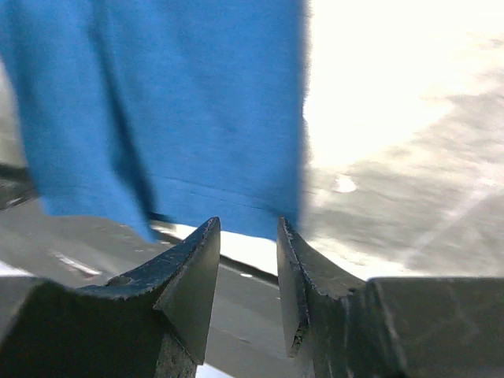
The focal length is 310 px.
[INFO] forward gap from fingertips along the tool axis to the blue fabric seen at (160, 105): 0.06 m.
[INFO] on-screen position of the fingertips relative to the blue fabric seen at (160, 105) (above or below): Below.
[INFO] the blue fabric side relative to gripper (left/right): Left.
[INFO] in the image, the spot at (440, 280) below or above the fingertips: Below.
